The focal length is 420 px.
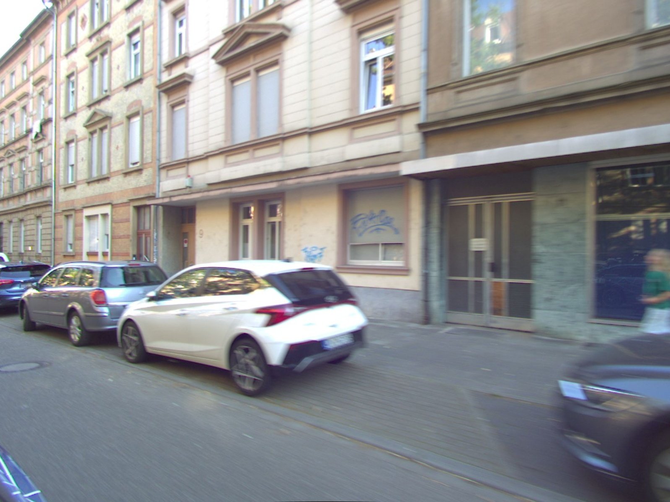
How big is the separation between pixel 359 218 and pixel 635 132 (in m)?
5.77

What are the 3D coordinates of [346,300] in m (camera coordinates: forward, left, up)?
(5.19, -0.14, -0.61)

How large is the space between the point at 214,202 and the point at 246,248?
72.8 inches

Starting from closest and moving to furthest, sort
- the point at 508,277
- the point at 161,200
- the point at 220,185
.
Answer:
the point at 508,277 → the point at 220,185 → the point at 161,200

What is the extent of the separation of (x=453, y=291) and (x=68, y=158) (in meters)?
21.7

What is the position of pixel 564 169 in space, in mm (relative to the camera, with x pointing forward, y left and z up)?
(7319, -3998, 1374)

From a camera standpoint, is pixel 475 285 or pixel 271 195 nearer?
pixel 475 285

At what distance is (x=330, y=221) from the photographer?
1053 centimetres

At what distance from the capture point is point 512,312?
819 cm

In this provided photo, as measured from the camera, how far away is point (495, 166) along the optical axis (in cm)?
761

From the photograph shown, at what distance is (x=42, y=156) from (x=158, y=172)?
13.8 metres

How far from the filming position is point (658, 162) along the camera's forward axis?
6.55 meters

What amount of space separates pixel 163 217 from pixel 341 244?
8.51 meters

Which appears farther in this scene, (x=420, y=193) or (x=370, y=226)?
(x=370, y=226)

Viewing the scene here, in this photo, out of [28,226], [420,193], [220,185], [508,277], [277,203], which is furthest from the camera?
[28,226]

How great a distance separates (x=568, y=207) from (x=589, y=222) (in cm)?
41

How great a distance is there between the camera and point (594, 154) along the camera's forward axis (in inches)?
270

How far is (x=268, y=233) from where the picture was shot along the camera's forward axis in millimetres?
12711

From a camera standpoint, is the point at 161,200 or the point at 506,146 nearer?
the point at 506,146

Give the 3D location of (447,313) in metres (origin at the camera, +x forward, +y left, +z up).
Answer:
(8.88, -2.39, -1.29)

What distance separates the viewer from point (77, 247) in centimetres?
2055

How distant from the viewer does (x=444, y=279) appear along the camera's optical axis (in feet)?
29.1

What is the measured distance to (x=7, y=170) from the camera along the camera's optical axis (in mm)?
28414
